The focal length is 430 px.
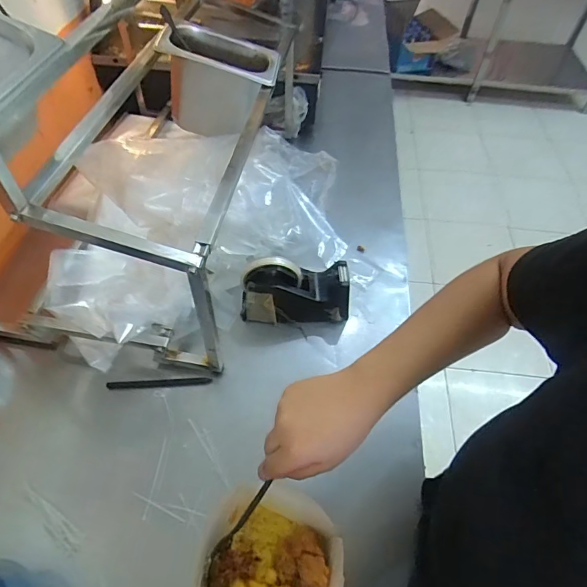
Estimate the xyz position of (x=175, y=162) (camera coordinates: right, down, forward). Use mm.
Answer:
(-166, -185, 603)

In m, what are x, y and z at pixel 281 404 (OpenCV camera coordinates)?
(-0.010, 0.094, 0.364)

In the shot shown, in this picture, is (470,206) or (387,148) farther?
(470,206)

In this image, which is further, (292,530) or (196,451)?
(196,451)

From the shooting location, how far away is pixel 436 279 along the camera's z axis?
188.2 centimetres

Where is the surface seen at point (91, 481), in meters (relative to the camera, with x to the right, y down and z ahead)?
(-0.244, 0.227, 0.520)

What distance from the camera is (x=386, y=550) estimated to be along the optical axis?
1.663 feet

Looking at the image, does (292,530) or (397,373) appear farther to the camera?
(292,530)

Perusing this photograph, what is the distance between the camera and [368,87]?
118.4cm

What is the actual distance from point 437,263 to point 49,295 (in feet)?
5.50

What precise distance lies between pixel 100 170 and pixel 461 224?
1.85m

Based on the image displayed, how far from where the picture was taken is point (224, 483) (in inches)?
19.98

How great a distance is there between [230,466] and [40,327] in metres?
0.31

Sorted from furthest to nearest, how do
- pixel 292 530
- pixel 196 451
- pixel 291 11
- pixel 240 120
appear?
pixel 291 11 → pixel 240 120 → pixel 196 451 → pixel 292 530

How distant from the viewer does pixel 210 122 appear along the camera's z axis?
0.69 metres

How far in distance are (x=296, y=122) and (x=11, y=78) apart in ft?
2.19

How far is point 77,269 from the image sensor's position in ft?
1.99

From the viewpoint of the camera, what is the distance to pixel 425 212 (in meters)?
2.14

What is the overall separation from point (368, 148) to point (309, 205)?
0.36 m

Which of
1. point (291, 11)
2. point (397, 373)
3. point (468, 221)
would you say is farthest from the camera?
point (468, 221)

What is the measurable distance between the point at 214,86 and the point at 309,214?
25.1 cm

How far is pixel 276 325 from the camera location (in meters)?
0.66

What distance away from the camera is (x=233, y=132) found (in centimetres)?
71.5
